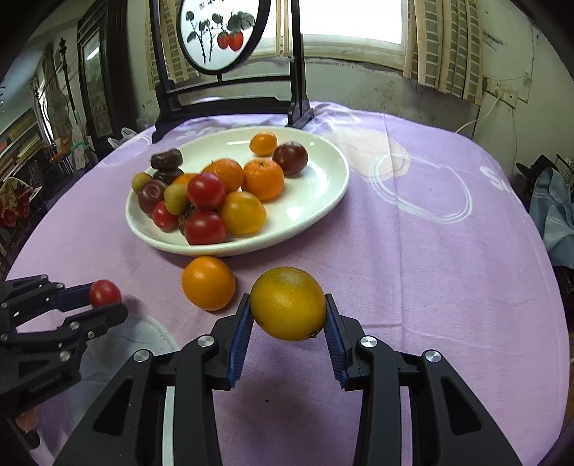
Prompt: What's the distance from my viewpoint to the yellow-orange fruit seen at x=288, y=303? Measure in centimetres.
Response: 10 cm.

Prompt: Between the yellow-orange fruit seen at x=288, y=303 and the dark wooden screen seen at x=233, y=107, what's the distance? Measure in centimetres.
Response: 45 cm.

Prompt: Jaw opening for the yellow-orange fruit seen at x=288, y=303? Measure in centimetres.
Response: 4 cm.

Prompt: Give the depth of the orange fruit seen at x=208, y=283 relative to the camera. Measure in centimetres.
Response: 13 cm.

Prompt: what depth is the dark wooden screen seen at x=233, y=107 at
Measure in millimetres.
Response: 392 mm.

